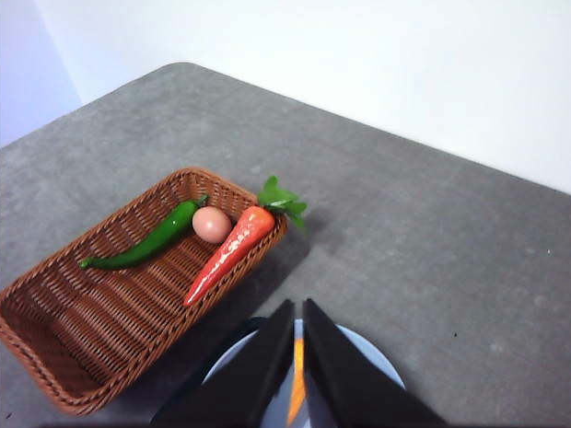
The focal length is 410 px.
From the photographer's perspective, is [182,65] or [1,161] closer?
[1,161]

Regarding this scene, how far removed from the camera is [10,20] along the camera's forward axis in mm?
1030

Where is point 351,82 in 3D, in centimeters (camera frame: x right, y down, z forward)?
(11.2, -22.4, 70.3)

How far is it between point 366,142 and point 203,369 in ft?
1.454

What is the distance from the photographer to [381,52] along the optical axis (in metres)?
0.632

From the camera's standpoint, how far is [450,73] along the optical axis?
0.579m

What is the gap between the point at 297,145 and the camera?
0.703m

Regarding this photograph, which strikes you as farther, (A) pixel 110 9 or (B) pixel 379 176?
(A) pixel 110 9

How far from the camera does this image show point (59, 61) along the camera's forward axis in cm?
117.1

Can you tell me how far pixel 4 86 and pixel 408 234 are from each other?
1053mm

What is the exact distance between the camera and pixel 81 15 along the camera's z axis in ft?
3.789

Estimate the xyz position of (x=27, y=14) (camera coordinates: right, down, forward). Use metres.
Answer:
(-0.654, -0.507, 1.063)

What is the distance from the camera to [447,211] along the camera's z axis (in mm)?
566

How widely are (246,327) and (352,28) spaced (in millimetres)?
473

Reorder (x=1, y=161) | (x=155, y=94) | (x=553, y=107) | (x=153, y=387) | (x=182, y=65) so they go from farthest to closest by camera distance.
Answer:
1. (x=182, y=65)
2. (x=155, y=94)
3. (x=1, y=161)
4. (x=553, y=107)
5. (x=153, y=387)

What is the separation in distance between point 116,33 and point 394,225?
3.067ft

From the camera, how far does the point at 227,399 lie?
0.233 feet

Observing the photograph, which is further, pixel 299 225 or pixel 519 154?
pixel 519 154

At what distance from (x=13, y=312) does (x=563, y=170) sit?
0.691m

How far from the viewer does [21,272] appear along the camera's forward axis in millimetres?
549

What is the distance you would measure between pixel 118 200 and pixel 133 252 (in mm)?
158

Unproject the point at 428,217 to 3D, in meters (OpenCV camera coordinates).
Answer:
(0.195, 0.005, 0.560)

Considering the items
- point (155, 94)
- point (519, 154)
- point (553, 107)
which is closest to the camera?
point (553, 107)
